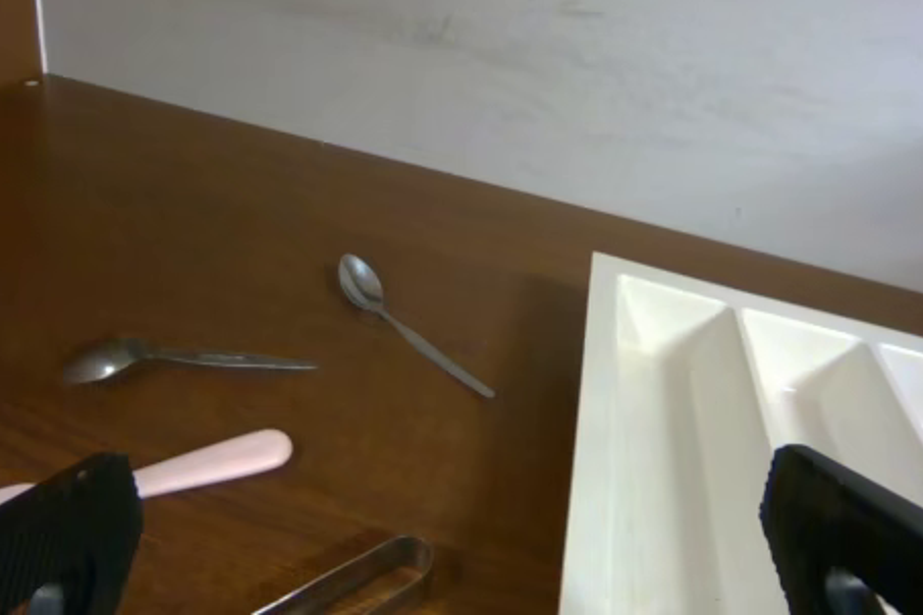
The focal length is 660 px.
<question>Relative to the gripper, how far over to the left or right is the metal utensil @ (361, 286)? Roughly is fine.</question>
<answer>6 centimetres left</answer>
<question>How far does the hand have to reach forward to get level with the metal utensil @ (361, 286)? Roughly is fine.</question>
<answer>31 centimetres</answer>
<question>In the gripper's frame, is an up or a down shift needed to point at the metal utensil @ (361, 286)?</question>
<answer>down</answer>
